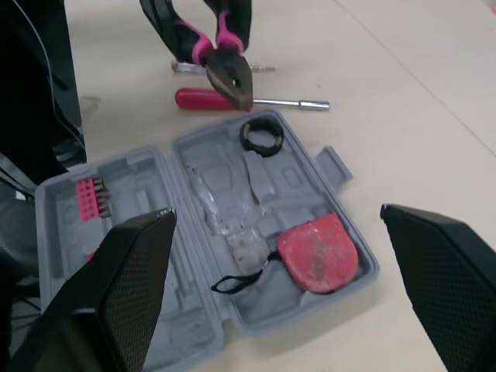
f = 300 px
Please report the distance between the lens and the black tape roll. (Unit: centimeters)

Somewhere near 32.3 cm.

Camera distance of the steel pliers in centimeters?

Somewhere near 20.1 cm.

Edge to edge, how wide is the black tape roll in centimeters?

Around 4.5 cm, I'd say.

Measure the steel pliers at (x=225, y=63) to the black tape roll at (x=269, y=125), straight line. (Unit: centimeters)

Estimated: 12.9 cm.

